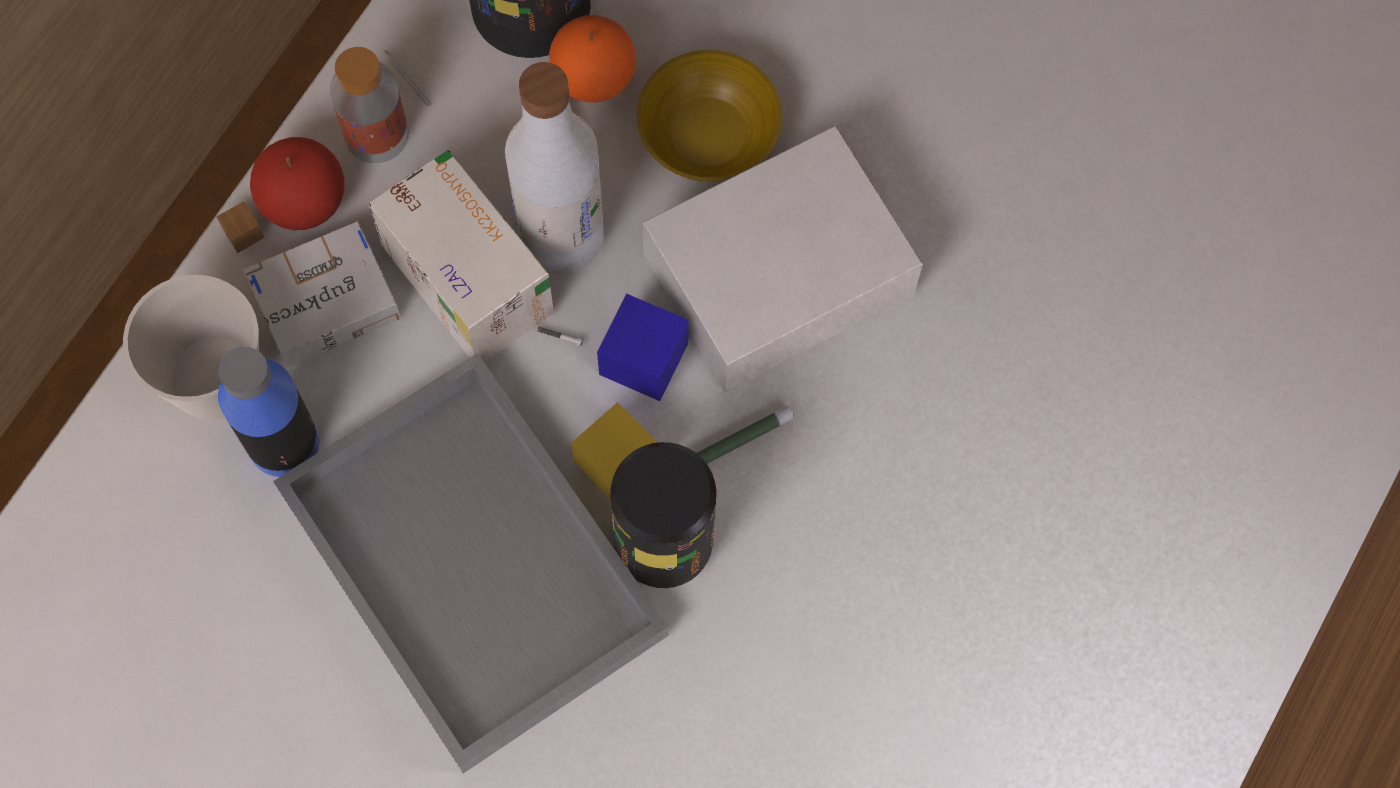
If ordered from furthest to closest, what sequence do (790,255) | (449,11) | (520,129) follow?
(449,11)
(790,255)
(520,129)

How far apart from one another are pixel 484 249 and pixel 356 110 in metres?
0.136

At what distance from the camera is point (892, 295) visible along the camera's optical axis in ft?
4.894

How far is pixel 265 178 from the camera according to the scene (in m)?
1.478

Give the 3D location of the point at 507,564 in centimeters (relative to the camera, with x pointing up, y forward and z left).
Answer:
(-11.4, 144.6, 12.9)

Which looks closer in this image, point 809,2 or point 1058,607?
point 1058,607

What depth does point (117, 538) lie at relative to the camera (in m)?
1.451

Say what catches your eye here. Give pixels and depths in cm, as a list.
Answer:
- box (462, 257): 143.9 cm

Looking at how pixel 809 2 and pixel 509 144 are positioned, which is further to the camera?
pixel 809 2

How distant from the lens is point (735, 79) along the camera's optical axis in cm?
155.2

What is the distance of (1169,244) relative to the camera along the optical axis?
153.1 cm

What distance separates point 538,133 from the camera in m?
1.341

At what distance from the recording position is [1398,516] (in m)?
1.382

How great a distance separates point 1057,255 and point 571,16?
385 mm

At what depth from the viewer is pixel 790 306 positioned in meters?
1.451

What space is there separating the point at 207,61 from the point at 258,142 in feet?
0.440

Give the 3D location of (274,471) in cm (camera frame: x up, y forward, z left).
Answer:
(-5.2, 145.5, 28.7)

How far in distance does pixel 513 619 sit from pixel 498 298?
0.213 metres
